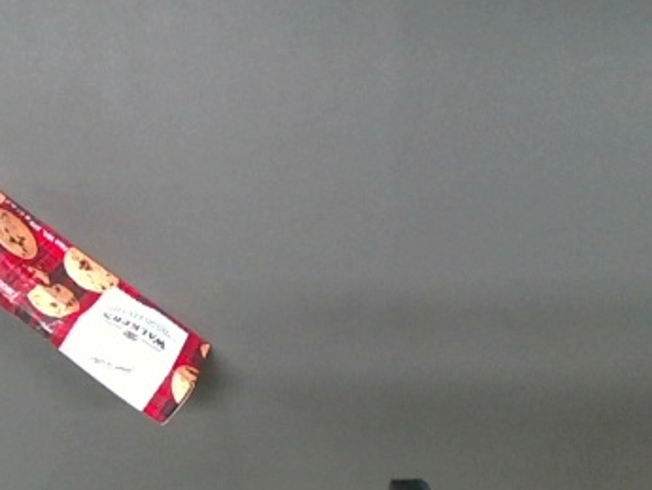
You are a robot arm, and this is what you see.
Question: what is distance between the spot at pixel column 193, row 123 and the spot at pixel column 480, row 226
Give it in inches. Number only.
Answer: 8.9

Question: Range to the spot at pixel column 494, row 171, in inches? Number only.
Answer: 22.1

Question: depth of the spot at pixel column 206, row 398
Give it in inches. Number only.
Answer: 22.5

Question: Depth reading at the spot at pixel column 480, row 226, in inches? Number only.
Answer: 22.4

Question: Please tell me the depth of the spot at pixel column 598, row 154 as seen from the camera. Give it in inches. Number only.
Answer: 22.5

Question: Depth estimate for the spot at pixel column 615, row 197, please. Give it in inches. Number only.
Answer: 22.8

